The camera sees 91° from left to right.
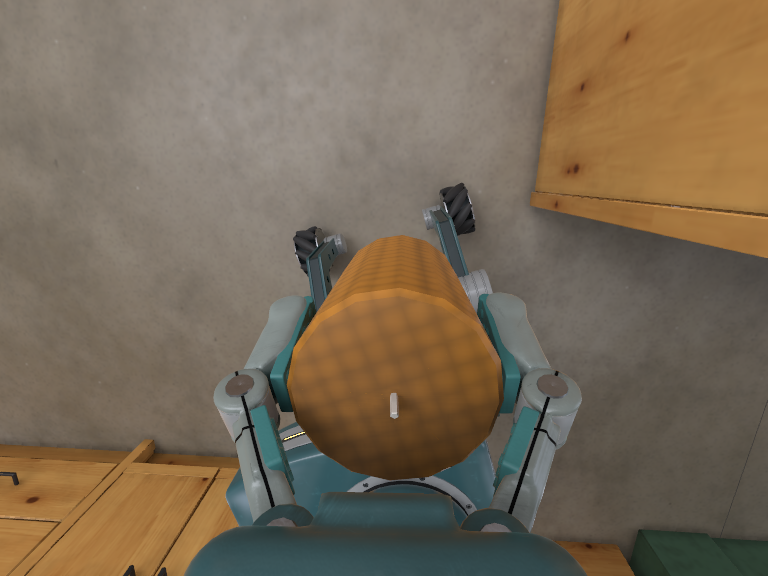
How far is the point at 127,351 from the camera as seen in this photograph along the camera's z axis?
132.2 cm

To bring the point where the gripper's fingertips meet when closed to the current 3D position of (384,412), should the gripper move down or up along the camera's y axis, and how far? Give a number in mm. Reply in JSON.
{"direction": "down", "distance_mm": 19}

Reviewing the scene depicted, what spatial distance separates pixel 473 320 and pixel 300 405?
1.87 inches

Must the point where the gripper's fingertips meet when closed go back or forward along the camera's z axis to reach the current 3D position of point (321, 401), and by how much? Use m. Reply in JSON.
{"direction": "back", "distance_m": 0.025}

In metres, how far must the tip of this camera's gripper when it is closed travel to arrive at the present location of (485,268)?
1.102

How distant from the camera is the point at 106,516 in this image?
1.096 metres

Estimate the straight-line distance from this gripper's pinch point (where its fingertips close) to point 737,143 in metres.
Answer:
0.539

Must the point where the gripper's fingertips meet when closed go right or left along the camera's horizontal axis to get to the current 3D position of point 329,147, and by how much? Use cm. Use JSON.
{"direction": "left", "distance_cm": 16.2}

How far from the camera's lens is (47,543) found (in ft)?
3.330

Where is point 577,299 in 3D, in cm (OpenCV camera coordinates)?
(60.5, 3.6, 118.7)

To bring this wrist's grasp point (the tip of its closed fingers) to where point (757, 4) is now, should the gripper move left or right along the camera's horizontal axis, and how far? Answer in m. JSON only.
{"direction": "right", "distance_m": 0.405}

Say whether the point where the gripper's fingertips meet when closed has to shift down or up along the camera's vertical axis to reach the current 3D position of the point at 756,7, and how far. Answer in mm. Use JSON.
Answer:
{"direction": "up", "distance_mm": 320}

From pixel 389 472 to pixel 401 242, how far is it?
0.266 ft

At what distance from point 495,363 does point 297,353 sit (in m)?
0.047

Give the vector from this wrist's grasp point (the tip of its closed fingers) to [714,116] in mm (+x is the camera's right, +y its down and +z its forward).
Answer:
(404, -223, 348)

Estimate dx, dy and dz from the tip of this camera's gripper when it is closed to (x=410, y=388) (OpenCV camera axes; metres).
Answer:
(0.003, 0.012, -0.027)

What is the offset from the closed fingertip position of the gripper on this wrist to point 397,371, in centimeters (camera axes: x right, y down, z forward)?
(0.0, 0.8, -2.9)

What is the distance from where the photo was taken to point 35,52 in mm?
1071

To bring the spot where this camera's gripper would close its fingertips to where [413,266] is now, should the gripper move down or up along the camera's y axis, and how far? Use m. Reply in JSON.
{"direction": "up", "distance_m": 0.018}

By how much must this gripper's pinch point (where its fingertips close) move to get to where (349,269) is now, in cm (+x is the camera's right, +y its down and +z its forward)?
(-1.5, -1.8, 1.0)
